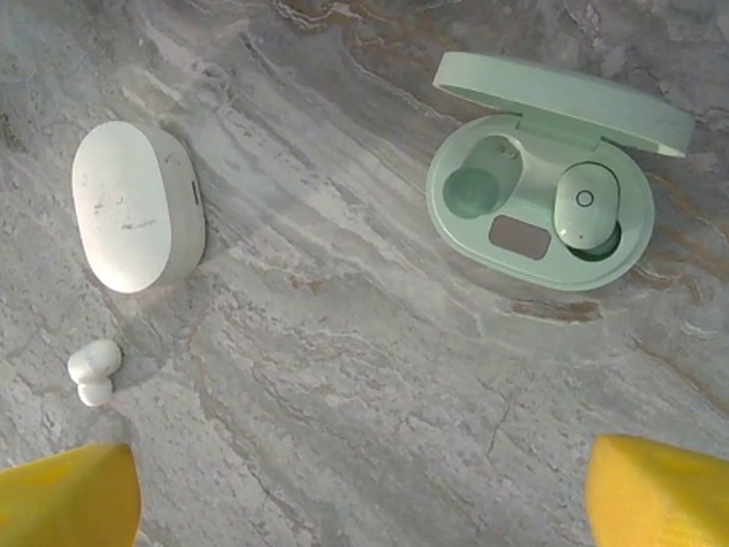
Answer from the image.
<question>Work out how far the green case at pixel <539, 189> is from the camera's viewpoint. Tell me briefly.</question>
<answer>Looks like 16.5 cm.</answer>
<question>Can you tell whether the shut white case at pixel <136, 207> is broader than 2 cm?</question>
<answer>yes</answer>
